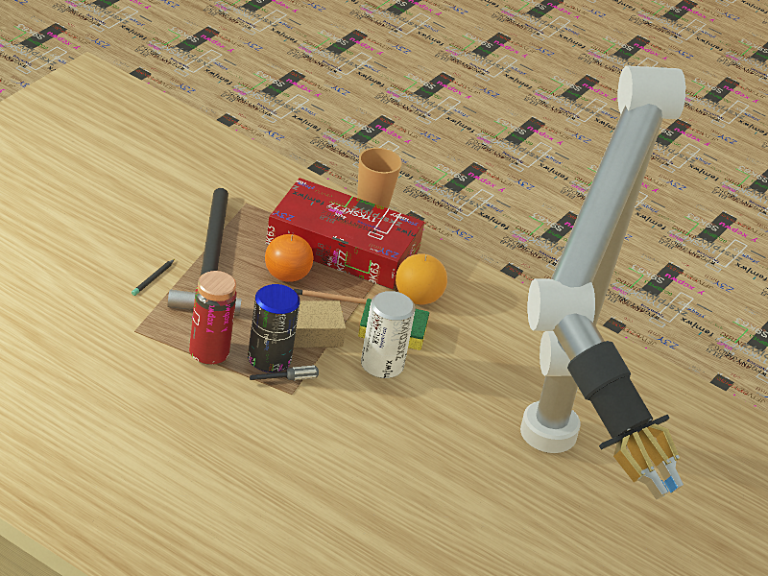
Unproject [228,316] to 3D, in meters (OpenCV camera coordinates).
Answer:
(-0.226, 0.041, 3.111)

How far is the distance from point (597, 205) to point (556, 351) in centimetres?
41.4

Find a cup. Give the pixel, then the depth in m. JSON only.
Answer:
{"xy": [377, 176], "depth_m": 3.424}

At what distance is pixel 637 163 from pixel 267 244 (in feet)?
2.938

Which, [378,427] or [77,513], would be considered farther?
[378,427]

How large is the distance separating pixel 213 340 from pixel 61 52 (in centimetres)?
194.9

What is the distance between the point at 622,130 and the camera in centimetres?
267.3

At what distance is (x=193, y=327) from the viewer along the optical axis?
3135 millimetres

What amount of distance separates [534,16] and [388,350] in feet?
7.628

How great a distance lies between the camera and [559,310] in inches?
102.96

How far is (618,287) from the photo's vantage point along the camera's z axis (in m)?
4.516

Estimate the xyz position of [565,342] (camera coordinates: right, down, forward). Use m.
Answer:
(0.223, 0.067, 2.620)

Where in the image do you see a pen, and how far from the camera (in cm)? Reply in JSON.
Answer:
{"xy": [330, 296], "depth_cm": 331.6}

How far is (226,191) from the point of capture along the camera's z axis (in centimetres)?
346.1

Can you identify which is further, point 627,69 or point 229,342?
point 229,342

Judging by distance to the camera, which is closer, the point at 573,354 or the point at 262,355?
the point at 573,354

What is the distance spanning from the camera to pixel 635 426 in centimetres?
258.7

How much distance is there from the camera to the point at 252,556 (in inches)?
113.37

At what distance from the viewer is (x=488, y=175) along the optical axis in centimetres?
476.7
